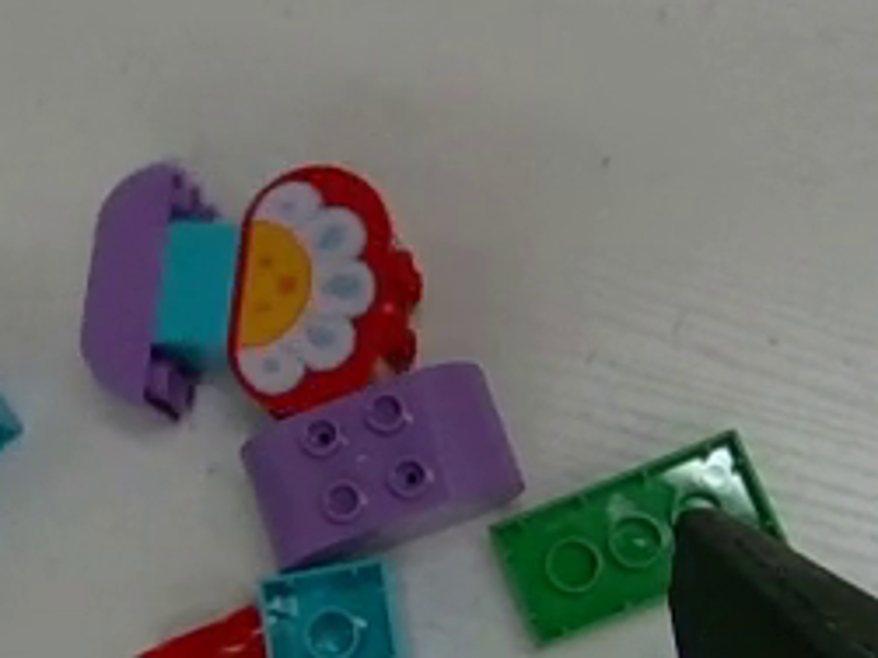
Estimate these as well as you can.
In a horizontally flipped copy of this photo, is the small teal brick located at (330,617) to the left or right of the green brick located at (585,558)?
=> right
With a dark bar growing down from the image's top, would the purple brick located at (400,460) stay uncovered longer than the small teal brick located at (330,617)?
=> no
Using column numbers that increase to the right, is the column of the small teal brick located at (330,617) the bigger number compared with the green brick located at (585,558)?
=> no
